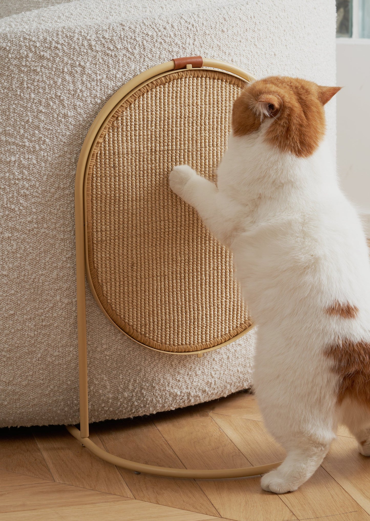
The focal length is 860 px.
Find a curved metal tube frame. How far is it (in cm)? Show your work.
Pixel: (85, 271)
Endpoints: (116, 93), (138, 471)
Size in pixels = √((138 − 116)² + (471 − 93)²) = 379 px
Physical size ≈ 51.4 cm
Distance = focal length × physical size / size in pixels = 860 × 51.4 / 379 = 116.6 cm
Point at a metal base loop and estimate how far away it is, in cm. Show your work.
Pixel: (169, 470)
Endpoints: (67, 430), (275, 467)
Size in pixels = √((275 − 67)² + (467 − 430)²) = 211 px
Physical size ≈ 28.6 cm
Distance = focal length × physical size / size in pixels = 860 × 28.6 / 211 = 116.6 cm
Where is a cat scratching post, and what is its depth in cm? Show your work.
Pixel: (157, 225)
Endpoints: (151, 472), (160, 65)
Size in pixels = √((160 − 151)² + (472 − 65)²) = 407 px
Physical size ≈ 57.3 cm
Distance = focal length × physical size / size in pixels = 860 × 57.3 / 407 = 121.1 cm
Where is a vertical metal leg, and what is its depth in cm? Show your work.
Pixel: (81, 311)
Endpoints: (76, 184), (85, 436)
Size in pixels = √((85 − 76)² + (436 − 184)²) = 252 px
Physical size ≈ 35.0 cm
Distance = focal length × physical size / size in pixels = 860 × 35.0 / 252 = 119.4 cm
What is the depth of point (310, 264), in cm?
107.6
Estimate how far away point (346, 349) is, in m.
1.066
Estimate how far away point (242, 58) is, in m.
1.226
